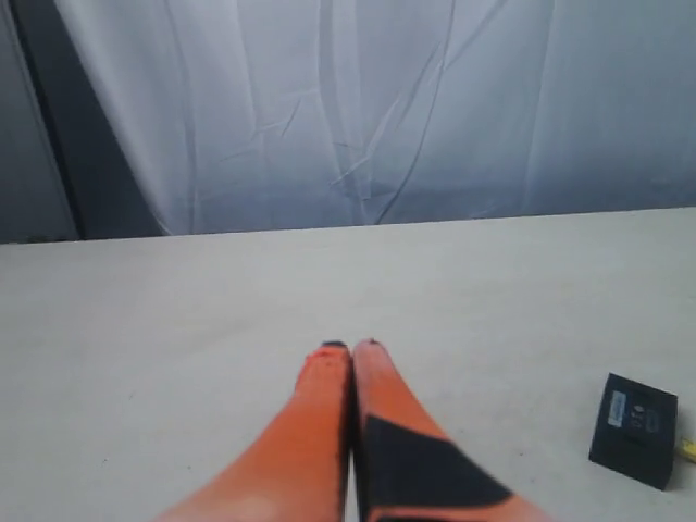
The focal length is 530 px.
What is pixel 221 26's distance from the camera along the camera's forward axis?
0.649 meters

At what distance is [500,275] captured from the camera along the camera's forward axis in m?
0.624

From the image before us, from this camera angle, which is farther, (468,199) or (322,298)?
(468,199)

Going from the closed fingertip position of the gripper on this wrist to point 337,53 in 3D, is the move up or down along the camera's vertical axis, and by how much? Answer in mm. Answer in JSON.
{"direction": "up", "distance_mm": 266}

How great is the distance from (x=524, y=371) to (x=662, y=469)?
5.18 inches

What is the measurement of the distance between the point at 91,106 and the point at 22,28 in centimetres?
12.5

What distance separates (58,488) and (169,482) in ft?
0.247

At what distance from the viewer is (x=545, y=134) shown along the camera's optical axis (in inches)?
31.19

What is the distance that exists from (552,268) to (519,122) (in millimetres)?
244

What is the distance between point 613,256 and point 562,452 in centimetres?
33.9

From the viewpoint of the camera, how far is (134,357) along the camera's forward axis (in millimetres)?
494

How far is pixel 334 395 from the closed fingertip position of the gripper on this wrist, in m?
0.030

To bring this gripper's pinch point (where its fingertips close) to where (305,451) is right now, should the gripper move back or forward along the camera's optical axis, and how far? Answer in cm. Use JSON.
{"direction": "back", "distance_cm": 4.6}

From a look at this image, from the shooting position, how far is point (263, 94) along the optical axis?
699 millimetres

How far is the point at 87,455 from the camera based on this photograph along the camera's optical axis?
15.81 inches

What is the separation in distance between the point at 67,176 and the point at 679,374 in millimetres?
843

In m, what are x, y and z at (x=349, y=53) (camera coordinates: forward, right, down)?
(0.691, 0.004, -0.235)

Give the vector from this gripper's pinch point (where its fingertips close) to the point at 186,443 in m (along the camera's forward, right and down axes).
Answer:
(0.292, -0.124, 0.126)

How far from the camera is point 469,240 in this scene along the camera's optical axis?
0.694 metres

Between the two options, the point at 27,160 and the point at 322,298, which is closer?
the point at 322,298

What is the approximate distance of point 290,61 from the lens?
684mm

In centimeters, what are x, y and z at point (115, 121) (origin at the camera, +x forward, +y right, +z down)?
(68.6, -29.3, -14.7)

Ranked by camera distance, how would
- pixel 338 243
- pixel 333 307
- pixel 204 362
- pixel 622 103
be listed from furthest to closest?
pixel 622 103, pixel 338 243, pixel 333 307, pixel 204 362

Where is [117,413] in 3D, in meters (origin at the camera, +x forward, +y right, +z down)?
(0.436, -0.184, 0.143)

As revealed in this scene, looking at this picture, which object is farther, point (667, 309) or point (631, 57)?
point (631, 57)

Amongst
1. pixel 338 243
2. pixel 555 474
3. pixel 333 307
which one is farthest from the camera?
pixel 338 243

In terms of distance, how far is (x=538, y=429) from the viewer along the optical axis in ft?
1.409
